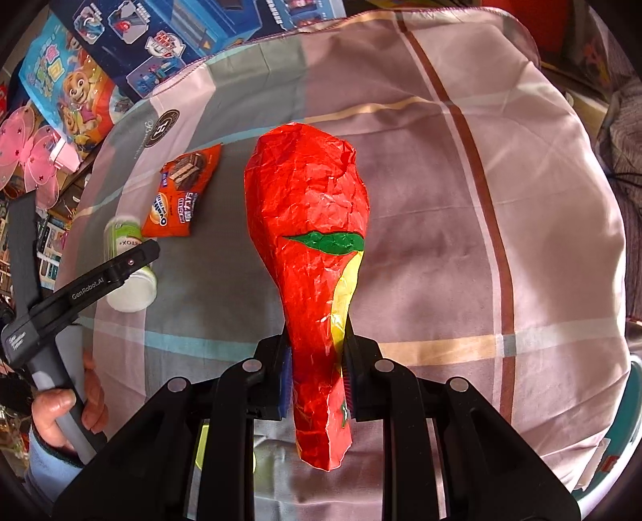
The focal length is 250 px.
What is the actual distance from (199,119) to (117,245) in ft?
0.689

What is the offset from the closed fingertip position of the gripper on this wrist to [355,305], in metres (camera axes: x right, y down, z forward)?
(0.022, -0.007, 0.021)

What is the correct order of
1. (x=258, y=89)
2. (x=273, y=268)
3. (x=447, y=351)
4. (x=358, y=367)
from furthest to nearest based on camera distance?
(x=258, y=89)
(x=447, y=351)
(x=273, y=268)
(x=358, y=367)

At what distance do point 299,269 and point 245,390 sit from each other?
49 mm

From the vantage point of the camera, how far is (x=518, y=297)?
0.389ft

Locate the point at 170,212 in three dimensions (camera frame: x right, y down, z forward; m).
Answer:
(-0.132, -0.041, 0.189)

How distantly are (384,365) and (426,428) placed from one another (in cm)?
2.9

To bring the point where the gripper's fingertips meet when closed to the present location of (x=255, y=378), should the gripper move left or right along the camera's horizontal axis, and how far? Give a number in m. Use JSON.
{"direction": "left", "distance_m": 0.021}

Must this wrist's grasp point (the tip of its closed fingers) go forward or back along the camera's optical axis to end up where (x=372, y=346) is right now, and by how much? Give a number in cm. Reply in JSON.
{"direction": "back", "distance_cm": 3.9}

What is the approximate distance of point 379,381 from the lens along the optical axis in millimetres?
72

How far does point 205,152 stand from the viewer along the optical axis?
0.215 m

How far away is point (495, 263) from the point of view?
5.10 inches

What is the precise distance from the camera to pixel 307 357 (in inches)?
3.69

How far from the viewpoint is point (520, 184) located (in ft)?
0.411

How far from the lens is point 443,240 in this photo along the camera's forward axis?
14.5 cm

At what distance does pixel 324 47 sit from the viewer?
243 mm

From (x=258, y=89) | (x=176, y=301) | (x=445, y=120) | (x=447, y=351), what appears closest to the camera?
(x=447, y=351)

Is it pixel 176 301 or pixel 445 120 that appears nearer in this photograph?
pixel 445 120

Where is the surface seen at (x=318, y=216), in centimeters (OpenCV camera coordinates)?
(0.0, -1.7, 9.7)

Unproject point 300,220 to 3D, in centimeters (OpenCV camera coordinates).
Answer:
(-0.7, -1.5, 9.6)

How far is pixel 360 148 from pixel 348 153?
0.092 metres

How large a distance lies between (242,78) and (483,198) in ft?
1.145

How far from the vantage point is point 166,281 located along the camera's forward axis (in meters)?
0.197

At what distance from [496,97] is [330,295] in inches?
8.74

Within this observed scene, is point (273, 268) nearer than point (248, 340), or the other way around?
point (273, 268)

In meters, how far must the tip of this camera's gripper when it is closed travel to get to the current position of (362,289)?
0.039

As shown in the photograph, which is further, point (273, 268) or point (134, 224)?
point (134, 224)
